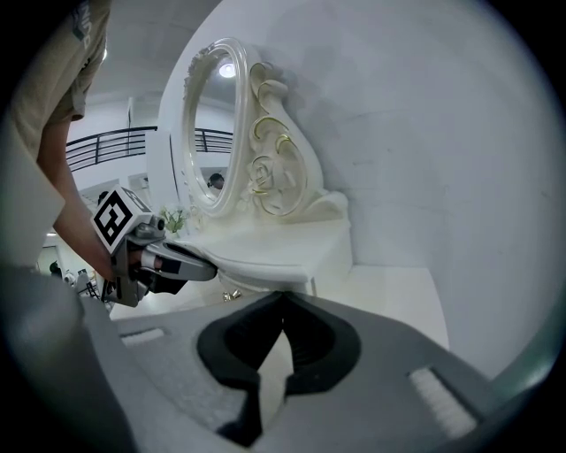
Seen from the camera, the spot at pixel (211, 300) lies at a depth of 20 centimetres.
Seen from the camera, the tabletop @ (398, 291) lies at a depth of 13 centimetres.
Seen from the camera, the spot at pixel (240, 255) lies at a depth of 14 centimetres.
